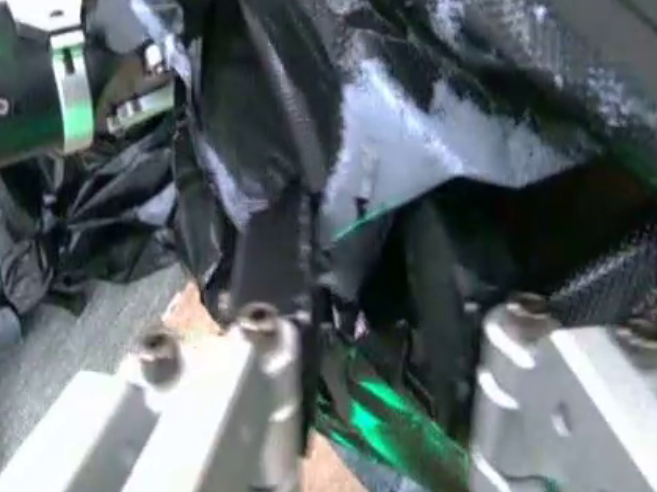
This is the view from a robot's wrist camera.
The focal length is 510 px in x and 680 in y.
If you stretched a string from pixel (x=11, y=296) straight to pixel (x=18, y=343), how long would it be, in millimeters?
My estimate is 147 mm.
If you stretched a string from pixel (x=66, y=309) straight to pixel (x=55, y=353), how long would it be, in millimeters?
My estimate is 57 mm.
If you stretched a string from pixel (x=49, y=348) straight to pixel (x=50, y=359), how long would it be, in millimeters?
My estimate is 21 mm.
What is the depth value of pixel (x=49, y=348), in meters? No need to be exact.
It's roughly 0.85 m from the lens.
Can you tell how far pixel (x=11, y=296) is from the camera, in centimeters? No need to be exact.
Roughly 77 cm from the viewpoint.
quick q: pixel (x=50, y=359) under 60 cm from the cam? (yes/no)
No
